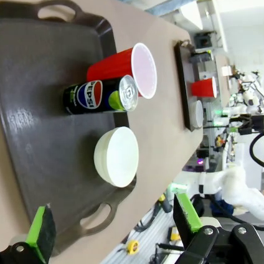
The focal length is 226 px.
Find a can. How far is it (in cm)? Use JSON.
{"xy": [100, 95], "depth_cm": 31.2}
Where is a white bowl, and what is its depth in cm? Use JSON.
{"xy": [116, 156], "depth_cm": 39.5}
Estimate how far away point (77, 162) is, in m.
0.389
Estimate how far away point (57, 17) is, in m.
0.367
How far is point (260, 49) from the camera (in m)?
3.953
